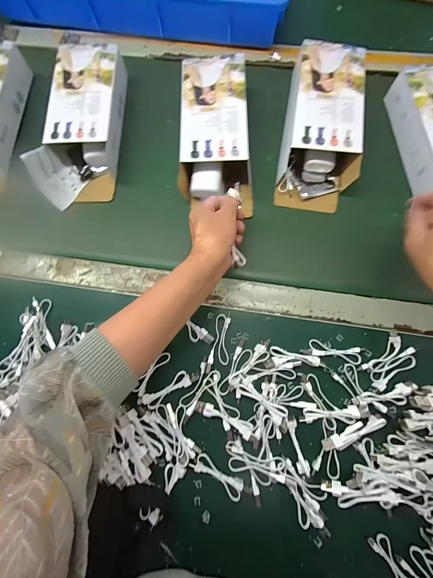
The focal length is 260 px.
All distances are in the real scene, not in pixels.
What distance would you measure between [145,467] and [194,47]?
696mm

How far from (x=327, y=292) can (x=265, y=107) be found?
34.0 centimetres

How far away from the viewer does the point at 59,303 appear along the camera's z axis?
0.43 meters

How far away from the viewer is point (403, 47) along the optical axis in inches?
18.40

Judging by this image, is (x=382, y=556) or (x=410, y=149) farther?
(x=410, y=149)

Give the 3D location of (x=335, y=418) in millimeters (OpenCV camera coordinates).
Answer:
(144, 157, 316)

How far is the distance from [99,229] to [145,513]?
39.7 cm

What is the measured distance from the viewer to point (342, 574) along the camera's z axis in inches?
11.61

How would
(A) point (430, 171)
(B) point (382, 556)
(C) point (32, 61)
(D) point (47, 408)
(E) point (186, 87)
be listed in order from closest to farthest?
(D) point (47, 408), (B) point (382, 556), (A) point (430, 171), (E) point (186, 87), (C) point (32, 61)

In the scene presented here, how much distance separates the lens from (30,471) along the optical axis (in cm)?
18.2

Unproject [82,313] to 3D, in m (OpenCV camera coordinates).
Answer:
(-0.237, 0.044, 0.460)

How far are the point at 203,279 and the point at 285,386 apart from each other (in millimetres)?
175

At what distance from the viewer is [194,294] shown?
280 millimetres

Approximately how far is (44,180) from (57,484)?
40.0 cm

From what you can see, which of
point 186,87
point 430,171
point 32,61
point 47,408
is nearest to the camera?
point 47,408

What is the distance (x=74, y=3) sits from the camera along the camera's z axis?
47.2 centimetres

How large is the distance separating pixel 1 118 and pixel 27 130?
0.159 ft

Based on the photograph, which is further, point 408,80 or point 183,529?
point 408,80

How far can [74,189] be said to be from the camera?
41.9 centimetres

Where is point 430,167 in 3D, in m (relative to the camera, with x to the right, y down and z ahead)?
(0.296, -0.168, 0.360)

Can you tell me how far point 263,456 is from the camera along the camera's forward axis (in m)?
0.31

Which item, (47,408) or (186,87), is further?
(186,87)

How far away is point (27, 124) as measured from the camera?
0.46m
